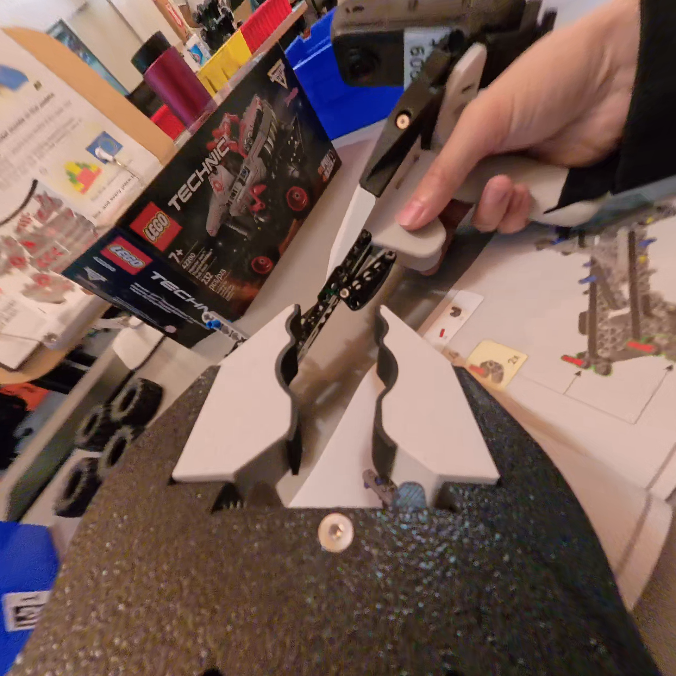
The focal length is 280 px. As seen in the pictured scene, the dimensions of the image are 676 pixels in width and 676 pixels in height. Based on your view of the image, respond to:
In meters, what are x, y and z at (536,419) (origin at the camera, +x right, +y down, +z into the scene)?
(0.096, 0.039, 0.138)

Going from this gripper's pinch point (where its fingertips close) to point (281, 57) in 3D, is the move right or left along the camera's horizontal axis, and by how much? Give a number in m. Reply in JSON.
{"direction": "left", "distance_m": 0.061}

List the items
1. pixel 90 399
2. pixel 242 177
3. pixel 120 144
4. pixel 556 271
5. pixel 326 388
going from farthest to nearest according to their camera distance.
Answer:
pixel 90 399
pixel 120 144
pixel 242 177
pixel 326 388
pixel 556 271

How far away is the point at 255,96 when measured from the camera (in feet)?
0.961

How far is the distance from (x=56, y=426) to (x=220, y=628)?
610 millimetres

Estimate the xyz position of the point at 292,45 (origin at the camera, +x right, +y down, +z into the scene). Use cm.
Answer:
(-8.2, -52.9, 51.3)

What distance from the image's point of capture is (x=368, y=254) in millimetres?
173

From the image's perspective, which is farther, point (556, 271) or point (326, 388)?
point (326, 388)

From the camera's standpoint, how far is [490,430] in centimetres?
7.3

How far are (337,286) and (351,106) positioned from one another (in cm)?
38.2

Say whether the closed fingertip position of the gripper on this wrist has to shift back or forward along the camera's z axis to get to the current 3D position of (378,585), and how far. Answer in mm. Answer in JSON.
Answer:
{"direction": "back", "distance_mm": 109}

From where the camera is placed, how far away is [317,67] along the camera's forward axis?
0.369 meters

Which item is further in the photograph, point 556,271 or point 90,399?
point 90,399

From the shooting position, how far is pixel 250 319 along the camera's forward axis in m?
0.321

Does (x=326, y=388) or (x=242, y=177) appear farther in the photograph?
(x=242, y=177)

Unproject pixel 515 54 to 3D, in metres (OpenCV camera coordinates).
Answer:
(0.103, -0.164, 0.164)

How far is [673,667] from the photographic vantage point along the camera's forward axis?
89 millimetres

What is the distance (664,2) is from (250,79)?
0.308 metres

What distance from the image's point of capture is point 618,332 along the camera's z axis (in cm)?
13.9

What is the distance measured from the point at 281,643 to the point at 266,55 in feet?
1.394

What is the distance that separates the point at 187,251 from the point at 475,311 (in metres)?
0.260

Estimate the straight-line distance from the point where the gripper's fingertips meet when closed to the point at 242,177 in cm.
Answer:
23.5

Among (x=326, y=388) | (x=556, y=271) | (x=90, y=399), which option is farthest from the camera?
(x=90, y=399)

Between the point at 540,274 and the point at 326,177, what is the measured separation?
0.309 meters

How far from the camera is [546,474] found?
0.209ft

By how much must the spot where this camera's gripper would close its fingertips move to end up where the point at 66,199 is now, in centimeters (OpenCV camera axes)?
(-29.0, -13.4, 15.1)

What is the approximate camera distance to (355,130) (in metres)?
0.435
